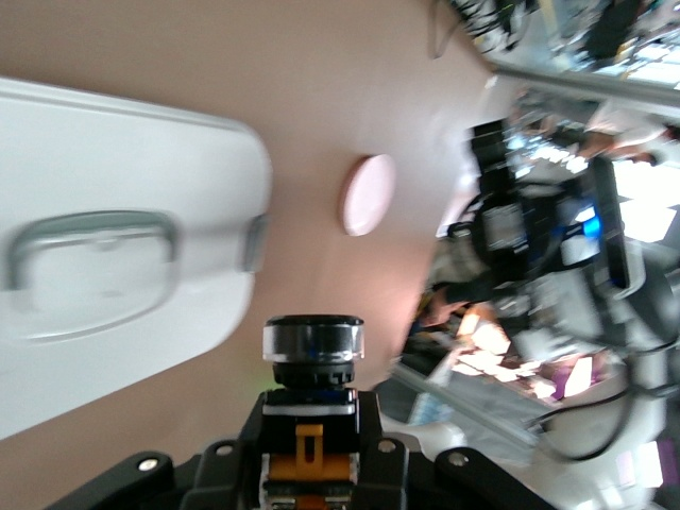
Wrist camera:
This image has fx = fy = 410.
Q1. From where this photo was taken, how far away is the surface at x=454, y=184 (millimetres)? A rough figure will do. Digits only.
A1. 1465

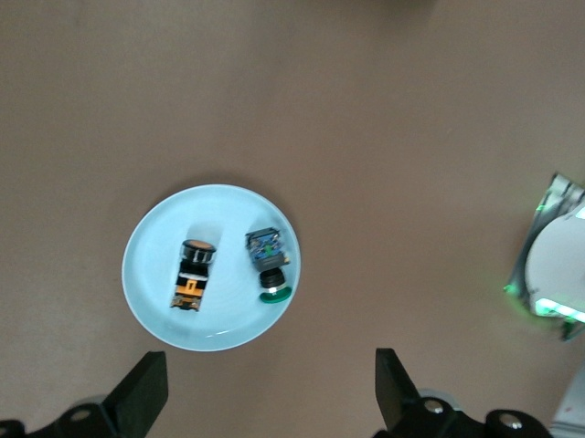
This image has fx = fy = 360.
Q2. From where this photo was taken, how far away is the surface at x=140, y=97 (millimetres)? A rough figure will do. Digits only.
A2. 338

